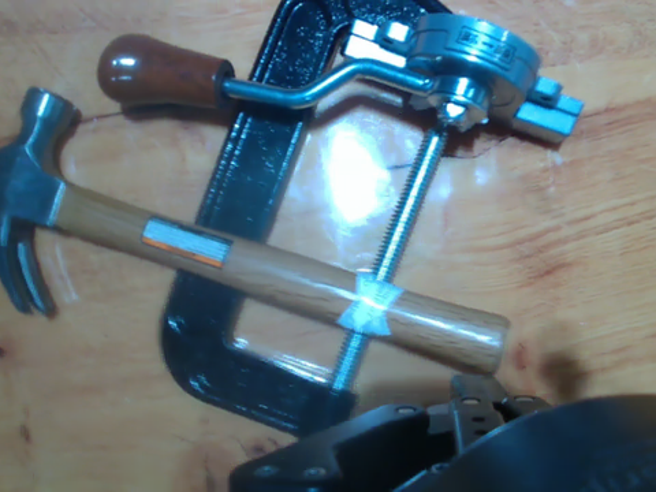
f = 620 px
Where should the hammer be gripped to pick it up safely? By its wooden handle
Depth estimate for point x=207, y=118, please. Give it in cm. Answer in a sentence. Relative to the camera, point x=207, y=118 sits at a depth of 41.9 cm.
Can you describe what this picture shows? A claw hammer with a wooden handle lies across a black-framed metal tool with a threaded rod and a crank, on a wood-grain surface with part of a dark gripper at the bottom edge.
Tell me the distance between the camera and the clamp at x=245, y=178. Give it in cm. Answer in a sentence. Relative to the camera, the clamp at x=245, y=178 sits at a depth of 40.4 cm.
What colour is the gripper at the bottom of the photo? The gripper is black or very dark.
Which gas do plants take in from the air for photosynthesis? Carbon dioxide
